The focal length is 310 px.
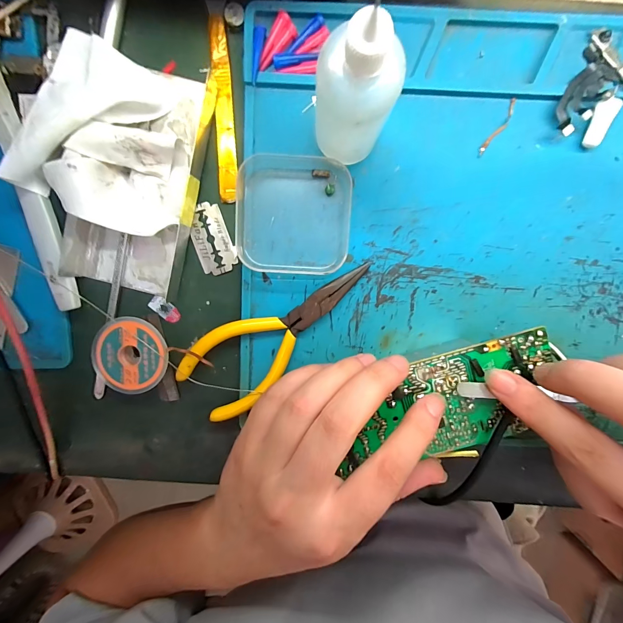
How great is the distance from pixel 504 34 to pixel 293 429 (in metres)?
0.240

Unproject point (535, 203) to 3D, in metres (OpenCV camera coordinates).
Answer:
(0.132, -0.064, 0.182)

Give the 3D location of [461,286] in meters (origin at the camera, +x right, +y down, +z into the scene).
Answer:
(0.091, -0.015, 0.188)

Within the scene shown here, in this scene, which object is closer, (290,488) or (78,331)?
(290,488)

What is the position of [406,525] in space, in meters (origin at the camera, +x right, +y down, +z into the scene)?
(0.093, 0.211, 0.304)

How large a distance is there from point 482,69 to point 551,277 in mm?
126

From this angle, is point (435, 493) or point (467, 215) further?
point (435, 493)

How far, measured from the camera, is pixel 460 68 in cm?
17.2

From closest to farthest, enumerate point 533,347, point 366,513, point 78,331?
point 366,513 < point 533,347 < point 78,331

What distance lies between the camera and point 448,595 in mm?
242

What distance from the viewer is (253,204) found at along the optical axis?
18.0 cm

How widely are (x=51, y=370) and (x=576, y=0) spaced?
36.9 cm

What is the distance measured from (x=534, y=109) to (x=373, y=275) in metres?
0.128

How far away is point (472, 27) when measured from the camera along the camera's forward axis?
0.167m

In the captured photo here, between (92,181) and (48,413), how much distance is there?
0.458ft

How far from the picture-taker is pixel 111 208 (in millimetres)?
171

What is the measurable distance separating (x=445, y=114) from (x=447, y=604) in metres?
0.343

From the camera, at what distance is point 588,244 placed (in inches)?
7.24

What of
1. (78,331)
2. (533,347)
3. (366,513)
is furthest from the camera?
(78,331)

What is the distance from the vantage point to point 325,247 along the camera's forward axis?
0.187 metres

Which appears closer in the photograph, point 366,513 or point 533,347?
point 366,513

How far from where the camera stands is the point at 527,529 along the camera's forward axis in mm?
408

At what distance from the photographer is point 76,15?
16.3cm
